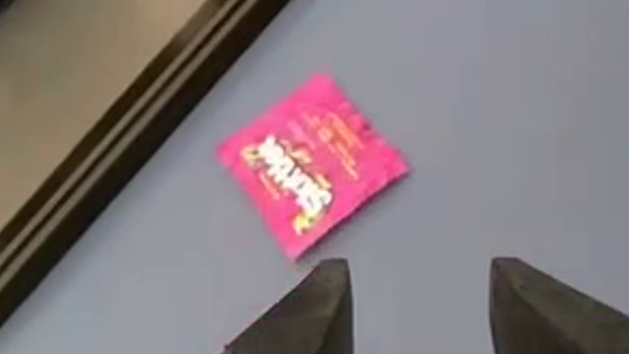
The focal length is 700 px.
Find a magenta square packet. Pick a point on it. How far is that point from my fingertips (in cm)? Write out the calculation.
Where the fingertips would meet: pixel (417, 301), depth: about 11.0 cm
Magenta square packet: pixel (308, 159), depth: about 36.1 cm
Forward = object depth - fingertip depth = 36.1 - 11.0 = 25.1 cm
Right of the fingertips: about -3.3 cm
Down from the fingertips: about -3.0 cm
Distance = sqrt(forward^2 + right^2 + down^2) = sqrt(25.1^2 + (-3.3)^2 + (-3.0)^2) = 25.5 cm
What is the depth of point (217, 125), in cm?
40.3
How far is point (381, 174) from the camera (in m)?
0.34
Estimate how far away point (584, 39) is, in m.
0.34
